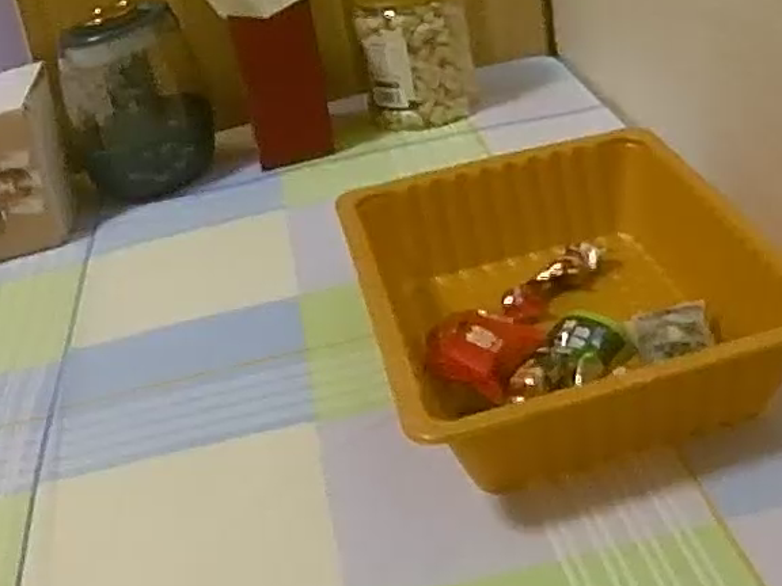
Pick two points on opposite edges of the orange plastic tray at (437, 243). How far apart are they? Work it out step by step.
Physical span ≈ 21.1 cm
Edges: (381, 355), (767, 243)
Span in pixels = √((767 − 381)² + (355 − 243)²) = 402 px
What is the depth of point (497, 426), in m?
0.43
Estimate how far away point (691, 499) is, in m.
0.47
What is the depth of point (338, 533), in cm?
48.7
